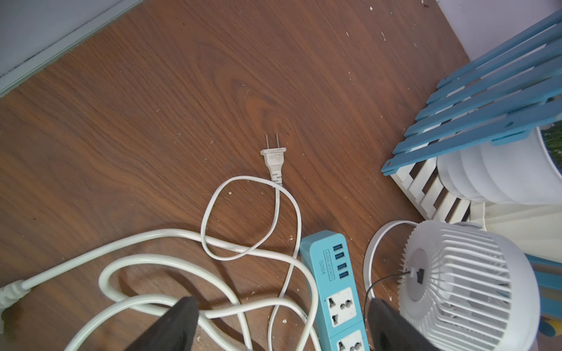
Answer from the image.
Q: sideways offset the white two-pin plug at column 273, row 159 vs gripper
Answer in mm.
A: 8 mm to the left
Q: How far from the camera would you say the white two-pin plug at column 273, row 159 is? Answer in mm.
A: 237 mm
